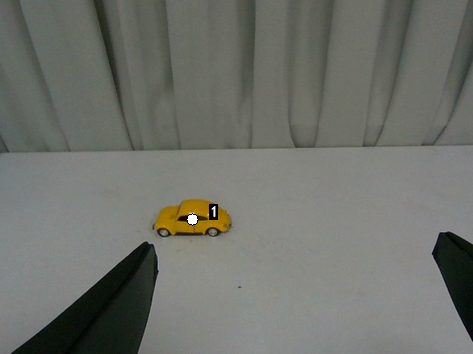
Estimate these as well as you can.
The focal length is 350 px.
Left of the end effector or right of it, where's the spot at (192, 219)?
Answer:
left
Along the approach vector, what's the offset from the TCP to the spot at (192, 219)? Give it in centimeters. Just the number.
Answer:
28.1
